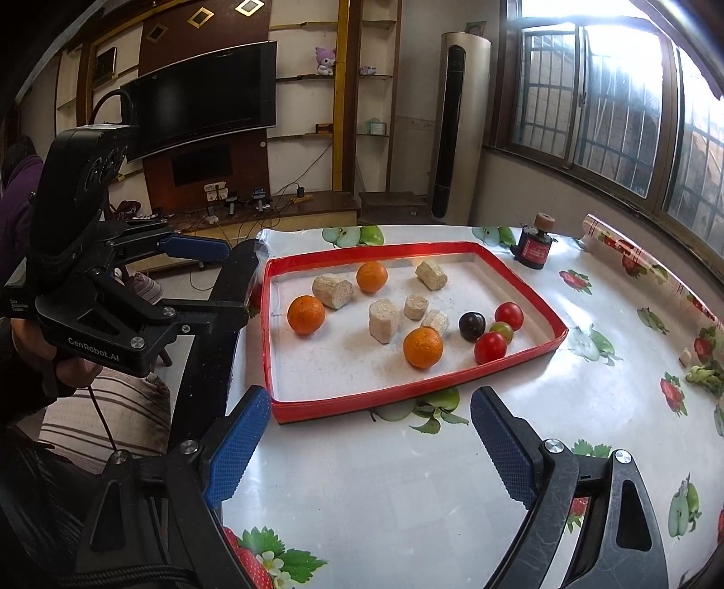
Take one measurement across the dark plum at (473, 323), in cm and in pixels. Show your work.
Physical size ≈ 3.0 cm
Edges: (461, 336), (482, 314)
Size in pixels = √((482 − 461)² + (336 − 314)²) = 30 px
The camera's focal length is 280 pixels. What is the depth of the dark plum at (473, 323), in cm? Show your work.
Depth = focal length × physical size ÷ size in pixels = 280 × 3.0 ÷ 30 = 28.0 cm
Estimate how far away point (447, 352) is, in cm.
25.3
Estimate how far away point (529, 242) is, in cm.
39.0
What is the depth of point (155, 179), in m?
1.518
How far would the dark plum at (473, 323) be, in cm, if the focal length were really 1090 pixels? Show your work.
Depth = focal length × physical size ÷ size in pixels = 1090 × 3.0 ÷ 30 = 109.0 cm
